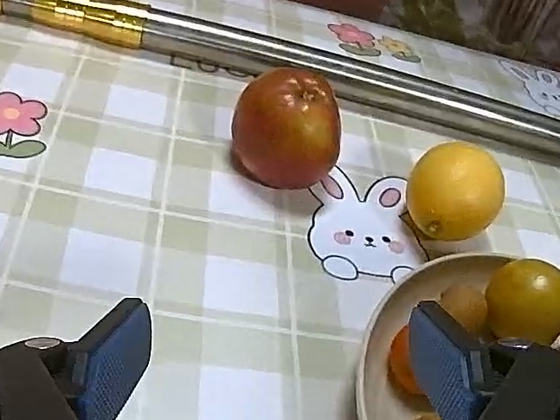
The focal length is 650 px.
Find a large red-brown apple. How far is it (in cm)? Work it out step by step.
Pixel: (286, 124)
Edge pixels: (286, 67), (286, 189)
Span in the image = 189 - 67 = 122 px
True span: about 6.5 cm
Distance = focal length * true span / span in the image = 650 * 6.5 / 122 = 34.6 cm
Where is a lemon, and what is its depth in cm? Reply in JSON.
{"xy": [453, 182], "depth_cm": 33.8}
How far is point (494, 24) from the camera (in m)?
0.81
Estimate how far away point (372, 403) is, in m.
0.25
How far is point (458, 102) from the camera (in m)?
0.45
